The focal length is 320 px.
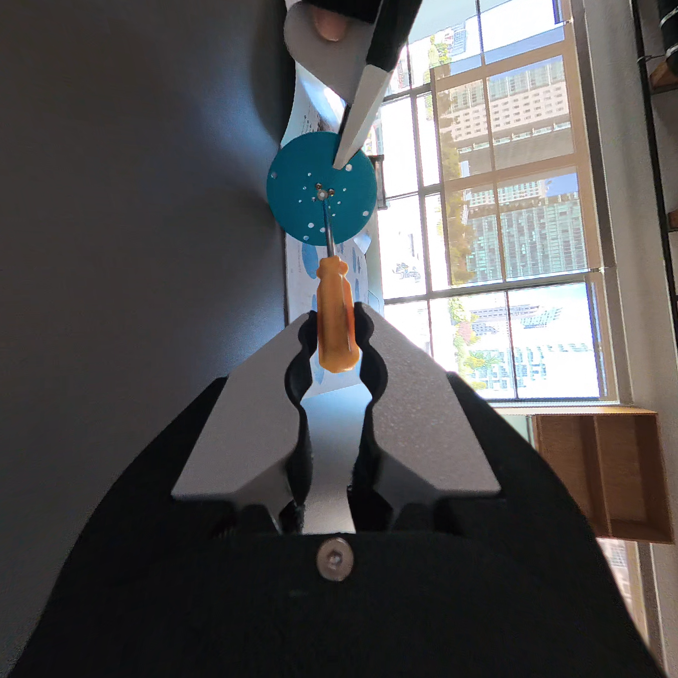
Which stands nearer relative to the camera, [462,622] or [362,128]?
[462,622]

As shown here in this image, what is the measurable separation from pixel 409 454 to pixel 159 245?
0.131 m

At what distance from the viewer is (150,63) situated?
13.9 centimetres

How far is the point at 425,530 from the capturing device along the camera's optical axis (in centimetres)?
5.7

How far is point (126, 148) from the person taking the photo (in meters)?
0.124

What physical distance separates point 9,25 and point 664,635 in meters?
4.433

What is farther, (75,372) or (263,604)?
(75,372)

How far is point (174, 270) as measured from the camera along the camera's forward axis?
0.142m

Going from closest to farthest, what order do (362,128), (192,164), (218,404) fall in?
(218,404) → (192,164) → (362,128)

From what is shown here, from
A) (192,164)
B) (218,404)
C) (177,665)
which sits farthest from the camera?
(192,164)

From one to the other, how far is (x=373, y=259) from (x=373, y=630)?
598mm

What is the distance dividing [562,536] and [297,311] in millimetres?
226

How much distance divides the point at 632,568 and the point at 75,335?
414.4cm

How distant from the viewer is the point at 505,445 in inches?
2.87

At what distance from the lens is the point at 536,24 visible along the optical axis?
332.2 cm

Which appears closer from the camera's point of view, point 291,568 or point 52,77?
point 291,568

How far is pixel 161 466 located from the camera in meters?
0.069

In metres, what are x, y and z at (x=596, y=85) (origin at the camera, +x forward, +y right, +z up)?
(2.888, 2.364, 2.327)

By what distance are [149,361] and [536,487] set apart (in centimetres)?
13.4

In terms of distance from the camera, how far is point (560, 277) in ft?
10.279

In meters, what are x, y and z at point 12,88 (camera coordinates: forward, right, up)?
(0.091, -0.094, 0.072)

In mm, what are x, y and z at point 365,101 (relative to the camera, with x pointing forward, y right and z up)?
(177, 15, 133)

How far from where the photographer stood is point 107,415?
0.109 metres
